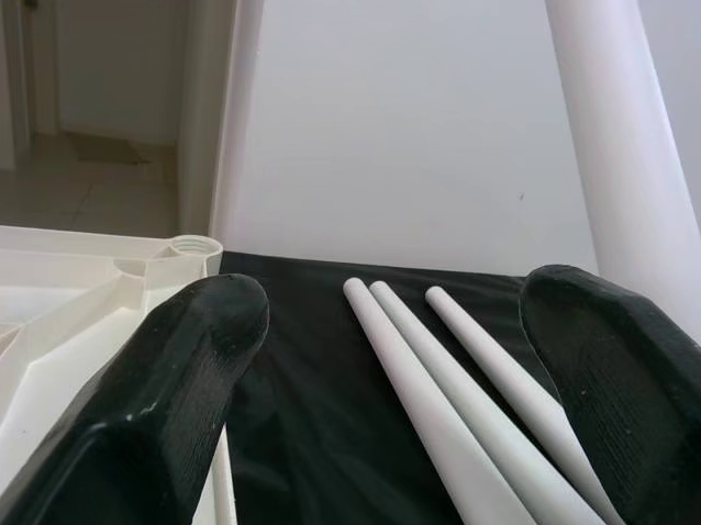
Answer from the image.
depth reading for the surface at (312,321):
41 cm
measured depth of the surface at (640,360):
6 cm
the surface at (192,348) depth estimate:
7 cm
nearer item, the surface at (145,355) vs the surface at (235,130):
The surface at (145,355)
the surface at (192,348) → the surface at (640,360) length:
7 cm
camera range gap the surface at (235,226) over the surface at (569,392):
54 cm
